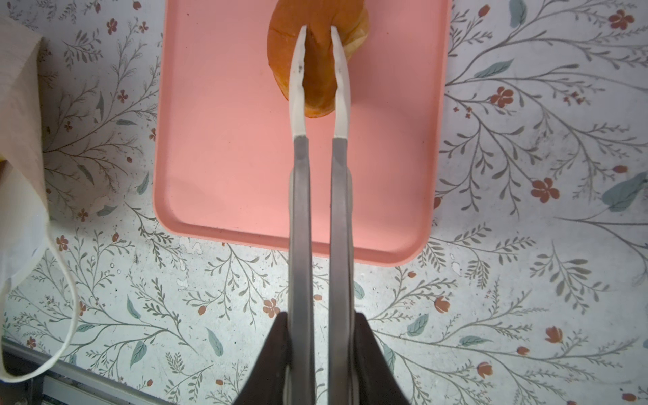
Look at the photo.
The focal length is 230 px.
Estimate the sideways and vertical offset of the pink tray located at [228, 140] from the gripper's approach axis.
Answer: Left 9.2 cm; up 3.3 cm
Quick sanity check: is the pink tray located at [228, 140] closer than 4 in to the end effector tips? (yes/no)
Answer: No
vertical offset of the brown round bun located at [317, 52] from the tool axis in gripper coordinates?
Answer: Up 10.0 cm
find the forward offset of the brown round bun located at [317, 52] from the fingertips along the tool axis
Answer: 11.4 cm
